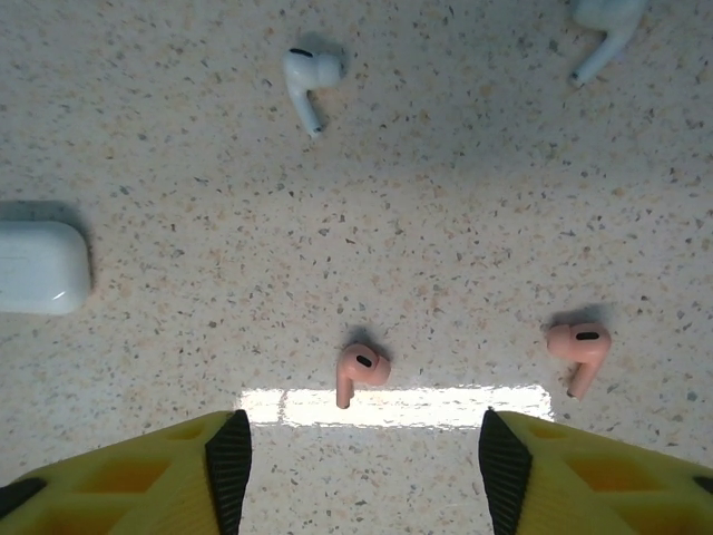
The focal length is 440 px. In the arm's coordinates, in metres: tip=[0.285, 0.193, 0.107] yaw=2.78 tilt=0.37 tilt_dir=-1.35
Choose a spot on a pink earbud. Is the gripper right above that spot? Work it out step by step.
Pink earbud: at (360, 365)
Where the gripper would land: (410, 320)
Offset right in the picture ≈ -0.020 m
Offset up in the picture ≈ -0.016 m
Picture right, in the arm's axes = (cos(yaw), sin(yaw)) = (cos(2.78), sin(2.78)) = (-0.935, 0.354)
Picture up, in the arm's axes = (-sin(yaw), cos(yaw)) = (-0.354, -0.935)
Move = offset right × picture right + offset up × picture up = -0.020 × (-0.935, 0.354) + (-0.016) × (-0.354, -0.935) = (0.024, 0.008) m
Goal = tip + move = (0.285, 0.193) + (0.024, 0.008) = (0.309, 0.201) m
Distance to move = √(0.024² + 0.008²) = 0.025 m
Lined up (within 0.02 m)? 0.025 ≥ 0.02, so no
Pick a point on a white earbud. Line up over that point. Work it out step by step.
White earbud: at (310, 71)
Where the gripper would land: (410, 320)
Offset right in the picture ≈ -0.036 m
Offset up in the picture ≈ 0.099 m
Picture right, in the arm's axes = (cos(yaw), sin(yaw)) = (cos(2.78), sin(2.78)) = (-0.935, 0.354)
Picture up, in the arm's axes = (-sin(yaw), cos(yaw)) = (-0.354, -0.935)
Move = offset right × picture right + offset up × picture up = -0.036 × (-0.935, 0.354) + 0.099 × (-0.354, -0.935) = (-0.001, -0.105) m
Goal = tip + move = (0.285, 0.193) + (-0.001, -0.105) = (0.284, 0.088) m
Distance to move = √((-0.001)² + (-0.105)²) = 0.105 m
Lined up before the move (within 0.02 m)? 0.105 ≥ 0.02, so no
